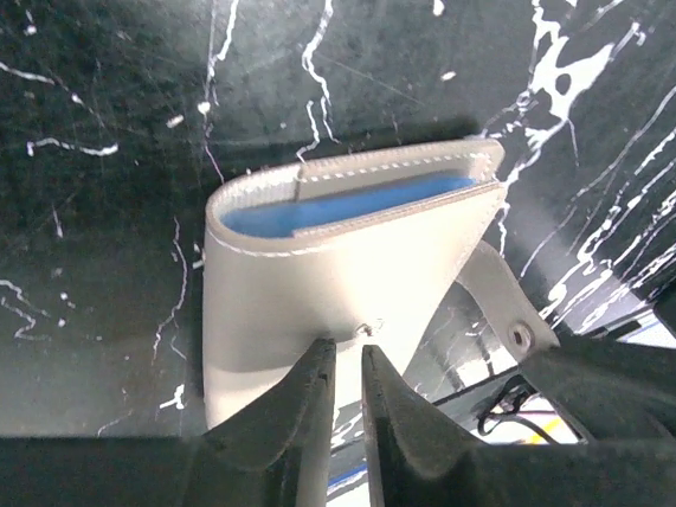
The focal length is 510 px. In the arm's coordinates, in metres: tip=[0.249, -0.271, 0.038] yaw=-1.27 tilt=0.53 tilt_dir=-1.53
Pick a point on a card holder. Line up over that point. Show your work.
Card holder: at (342, 236)
Going straight down, the gripper lands at: (340, 343)
Error right in the image ≈ 0.001 m
Error up in the image ≈ 0.051 m
Image right, in the arm's axes = (cos(yaw), sin(yaw)) = (cos(-1.27), sin(-1.27)) = (0.296, -0.955)
Image up, in the arm's axes = (-sin(yaw), cos(yaw)) = (0.955, 0.296)
Move = error right × image right + error up × image up = 0.001 × (0.296, -0.955) + 0.051 × (0.955, 0.296) = (0.049, 0.014) m
Target = tip + move = (0.249, -0.271) + (0.049, 0.014) = (0.298, -0.257) m
Length of the move = √(0.049² + 0.014²) = 0.051 m
Lined up already (within 0.02 m)? 0.051 ≥ 0.02, so no
